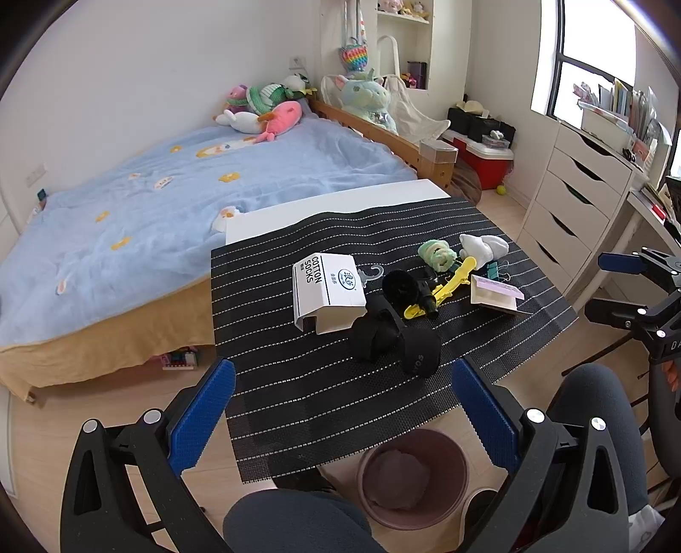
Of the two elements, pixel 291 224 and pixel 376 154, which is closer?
pixel 291 224

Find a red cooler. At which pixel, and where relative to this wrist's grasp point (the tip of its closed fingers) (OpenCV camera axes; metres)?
[485,160], offset (0.844, -0.795, 1.127)

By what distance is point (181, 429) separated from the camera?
0.202 ft

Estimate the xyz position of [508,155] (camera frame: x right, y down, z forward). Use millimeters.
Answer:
(1030, -830, 1247)

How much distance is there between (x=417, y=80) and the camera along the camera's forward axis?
118.1 cm

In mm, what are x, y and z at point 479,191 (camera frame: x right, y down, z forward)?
(787, -560, 1297)

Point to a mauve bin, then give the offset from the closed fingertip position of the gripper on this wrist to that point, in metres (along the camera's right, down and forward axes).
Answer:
(411,472), offset (0.161, 0.405, 0.365)

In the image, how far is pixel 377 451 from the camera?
1.598 ft

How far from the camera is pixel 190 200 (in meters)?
0.59

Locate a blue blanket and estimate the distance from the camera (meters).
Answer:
[170, 204], 0.591 meters

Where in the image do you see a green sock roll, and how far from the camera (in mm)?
(436, 253), 286 mm

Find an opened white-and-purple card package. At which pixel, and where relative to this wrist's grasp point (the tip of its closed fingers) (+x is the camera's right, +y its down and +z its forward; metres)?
(496, 295), offset (0.168, -0.027, 0.124)

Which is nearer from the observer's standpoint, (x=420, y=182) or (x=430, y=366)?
(x=430, y=366)

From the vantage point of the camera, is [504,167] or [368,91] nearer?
[368,91]

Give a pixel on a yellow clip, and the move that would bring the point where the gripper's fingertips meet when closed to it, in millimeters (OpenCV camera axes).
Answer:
[447,289], offset (112, -33, 138)

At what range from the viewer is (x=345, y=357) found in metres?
0.23

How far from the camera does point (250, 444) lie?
0.18 meters

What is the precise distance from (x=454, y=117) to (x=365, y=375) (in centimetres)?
175.1

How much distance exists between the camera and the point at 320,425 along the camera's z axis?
192 millimetres

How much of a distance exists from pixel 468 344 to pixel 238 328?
0.24m

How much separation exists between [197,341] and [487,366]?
624mm

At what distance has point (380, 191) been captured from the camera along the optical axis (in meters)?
0.44

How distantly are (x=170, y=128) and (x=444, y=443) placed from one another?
1.76 m
